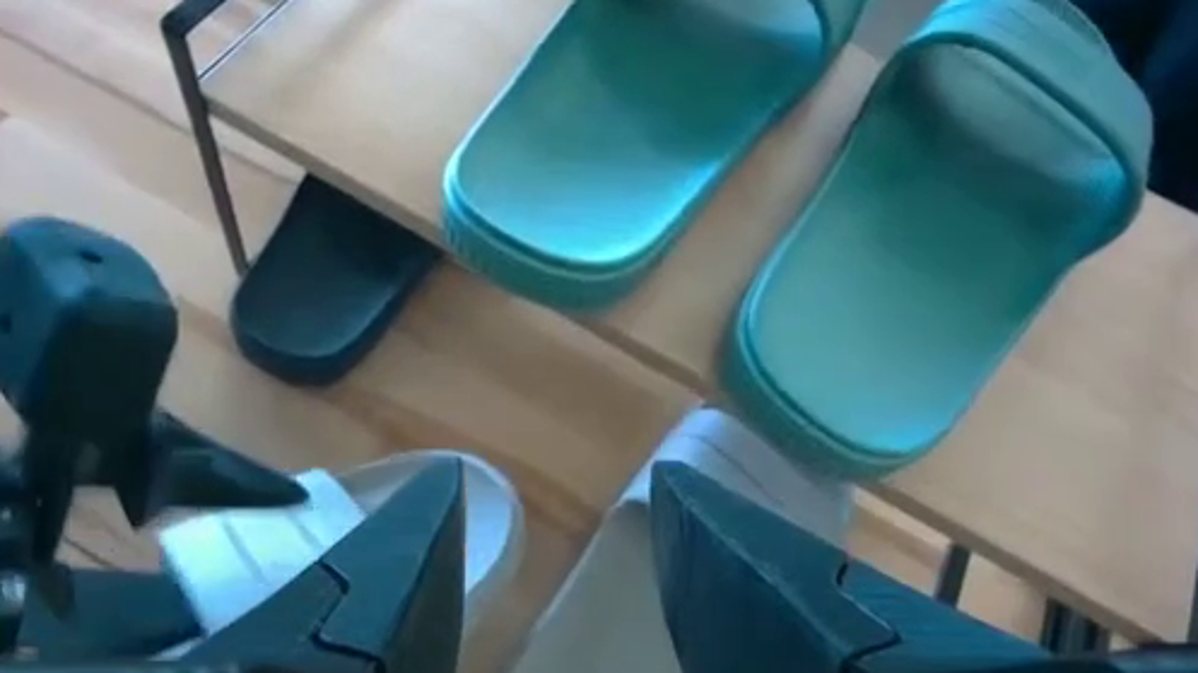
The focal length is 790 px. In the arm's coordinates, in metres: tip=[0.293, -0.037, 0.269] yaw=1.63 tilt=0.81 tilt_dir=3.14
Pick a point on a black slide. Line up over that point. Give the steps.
Black slide: pixel (326, 290)
Going straight down, the gripper lands at: (483, 666)
Offset right in the picture ≈ -0.086 m
Offset up in the picture ≈ 0.181 m
Picture right, in the arm's axes = (cos(yaw), sin(yaw)) = (cos(1.63), sin(1.63)) = (-0.059, 0.998)
Picture up, in the arm's axes = (-sin(yaw), cos(yaw)) = (-0.998, -0.059)
Move = offset right × picture right + offset up × picture up = -0.086 × (-0.059, 0.998) + 0.181 × (-0.998, -0.059) = (-0.176, -0.097) m
New position = tip + move = (0.293, -0.037) + (-0.176, -0.097) = (0.117, -0.134) m
Distance to move = √((-0.176)² + (-0.097)²) = 0.201 m
Lined up to begin with (within 0.02 m)? 0.201 ≥ 0.02, so no
